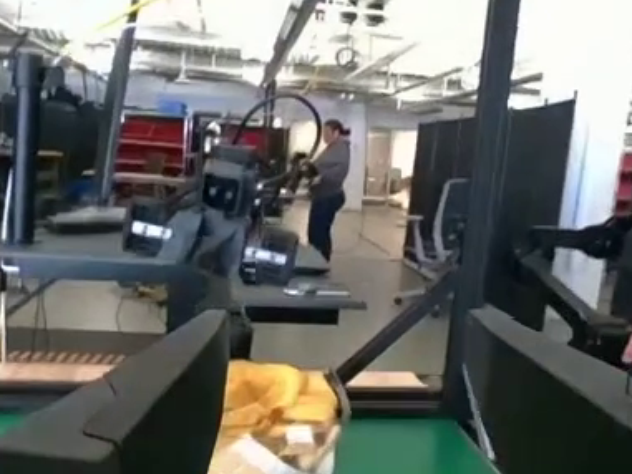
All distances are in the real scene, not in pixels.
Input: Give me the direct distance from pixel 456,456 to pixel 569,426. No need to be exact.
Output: 0.72 metres.
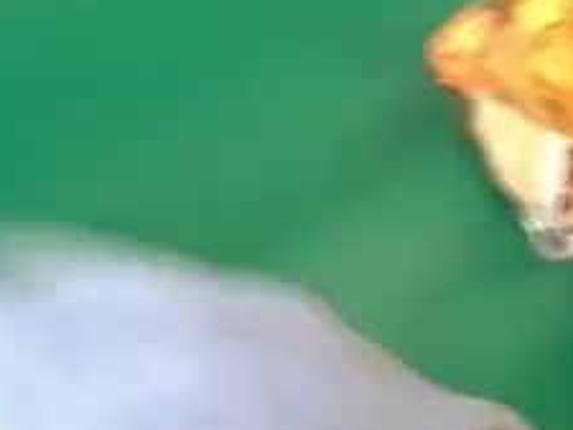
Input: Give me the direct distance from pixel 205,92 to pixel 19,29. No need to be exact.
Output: 0.12 metres.
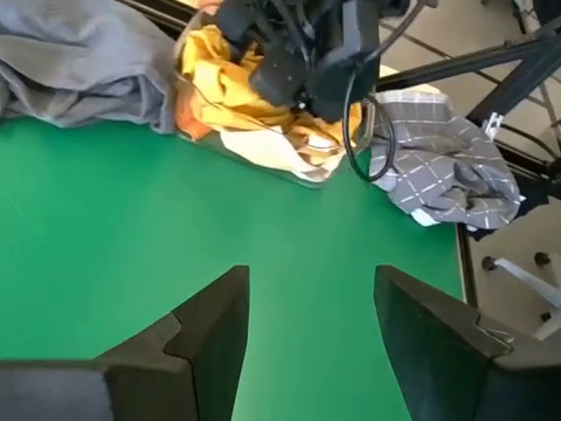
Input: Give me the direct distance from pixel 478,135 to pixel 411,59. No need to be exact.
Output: 2.39 metres.
